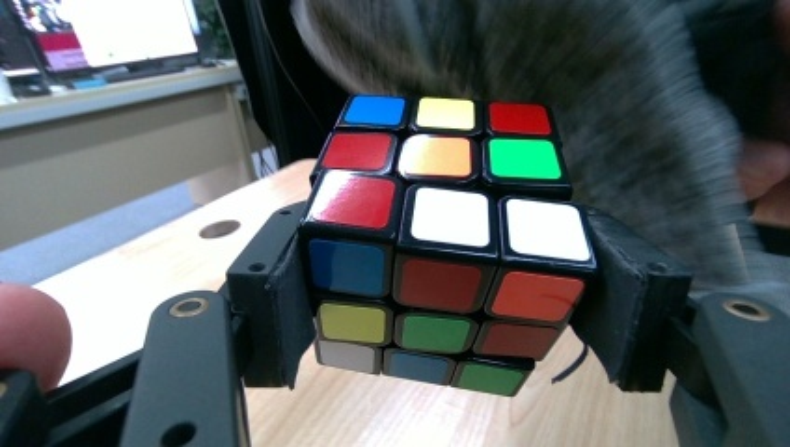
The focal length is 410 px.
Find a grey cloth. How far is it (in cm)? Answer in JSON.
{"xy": [587, 56], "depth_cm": 12.1}
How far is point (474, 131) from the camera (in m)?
0.106
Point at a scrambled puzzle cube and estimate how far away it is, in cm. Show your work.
Pixel: (446, 246)
Edges: (300, 234), (593, 255)
Size in the image = √((593 - 300)² + (255 - 234)²) = 294 px
Physical size ≈ 6.0 cm
Depth = focal length × physical size / size in the image = 410 × 6.0 / 294 = 8.4 cm
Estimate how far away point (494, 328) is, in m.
0.093
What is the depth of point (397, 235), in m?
0.083
